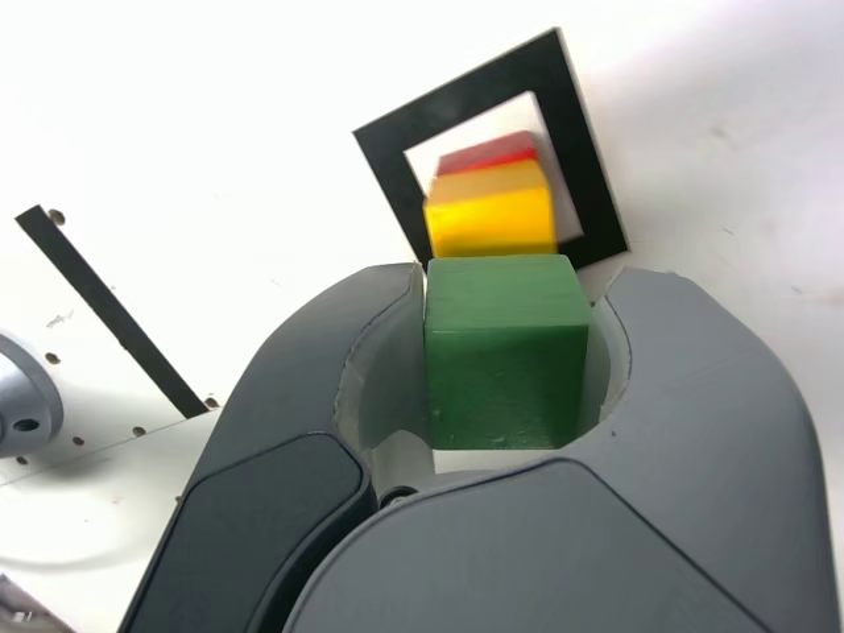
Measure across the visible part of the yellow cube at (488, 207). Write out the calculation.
Actual span ~ 4.1 cm
Opposite edges: (424, 211), (551, 205)
Apparent span = sqrt((551 - 424)**2 + (211 - 205)**2) = 127 px
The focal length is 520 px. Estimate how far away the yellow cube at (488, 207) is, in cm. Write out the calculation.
Depth = focal length * actual span / apparent span = 520 * 4.1 / 127 = 16.8 cm
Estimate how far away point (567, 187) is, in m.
0.238
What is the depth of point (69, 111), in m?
0.246
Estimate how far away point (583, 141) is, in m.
0.228
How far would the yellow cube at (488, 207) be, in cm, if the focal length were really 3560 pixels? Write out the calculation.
Depth = focal length * actual span / apparent span = 3560 * 4.1 / 127 = 114.9 cm
